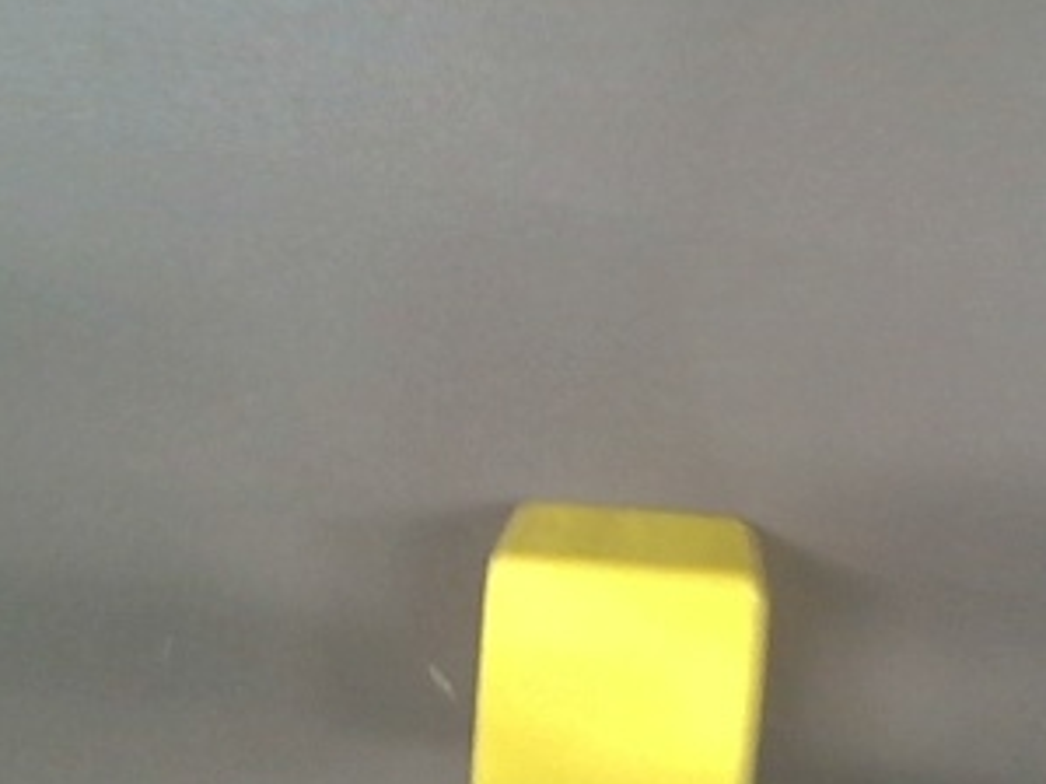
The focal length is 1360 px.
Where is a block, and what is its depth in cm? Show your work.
Pixel: (620, 642)
Opposite edges: (482, 660), (761, 682)
Span in the image = √((761 - 482)² + (682 - 660)²) = 280 px
Real span ≈ 5.0 cm
Distance = focal length · real span / span in the image = 1360 · 5.0 / 280 = 24.3 cm
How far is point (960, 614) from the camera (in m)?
0.292
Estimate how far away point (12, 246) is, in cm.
29.0
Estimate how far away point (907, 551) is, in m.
0.291
